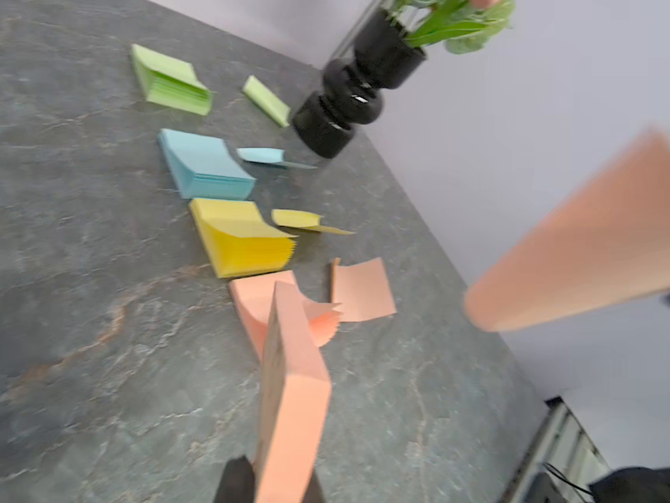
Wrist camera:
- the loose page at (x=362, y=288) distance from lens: 17.6 in
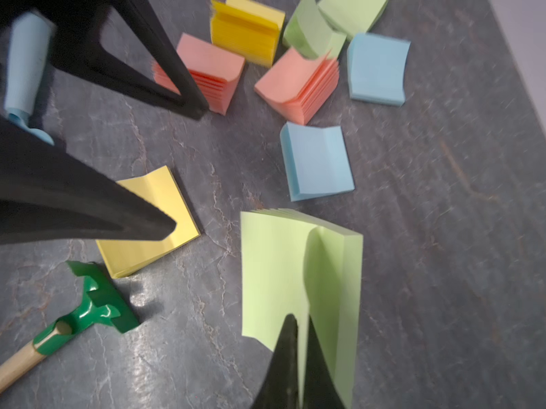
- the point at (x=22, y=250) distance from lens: 9.3 in
